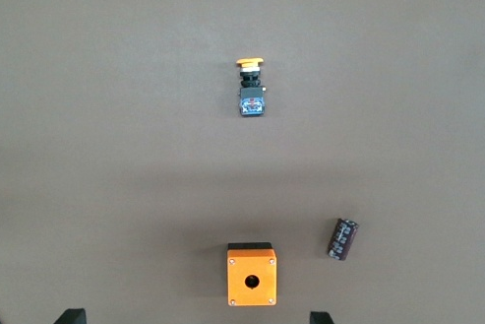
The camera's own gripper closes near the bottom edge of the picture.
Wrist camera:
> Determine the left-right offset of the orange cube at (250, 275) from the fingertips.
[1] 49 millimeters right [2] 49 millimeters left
1
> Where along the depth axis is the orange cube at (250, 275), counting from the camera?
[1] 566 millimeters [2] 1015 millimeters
1
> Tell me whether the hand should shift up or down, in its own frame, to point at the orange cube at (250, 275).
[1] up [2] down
2
